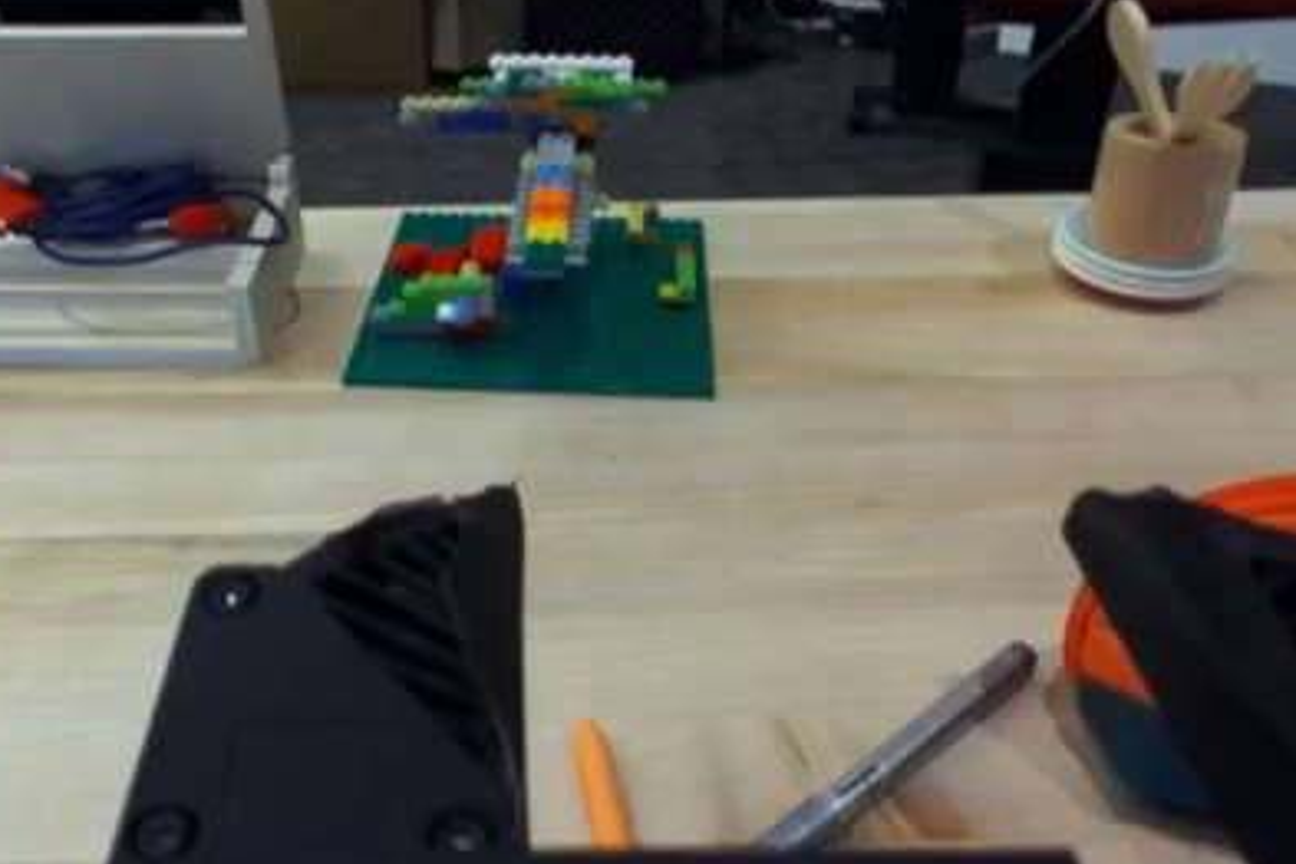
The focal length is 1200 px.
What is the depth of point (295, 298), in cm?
58.5
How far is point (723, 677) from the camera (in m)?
0.39
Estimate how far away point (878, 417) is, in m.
0.50
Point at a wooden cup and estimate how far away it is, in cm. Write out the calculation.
Location: (1165, 183)
Endpoints: (1147, 266), (1174, 144)
Size in the image = √((1174 − 1147)² + (266 − 144)²) = 125 px
Real size ≈ 5.6 cm
Distance = focal length × real size ÷ size in the image = 1200 × 5.6 ÷ 125 = 53.8 cm
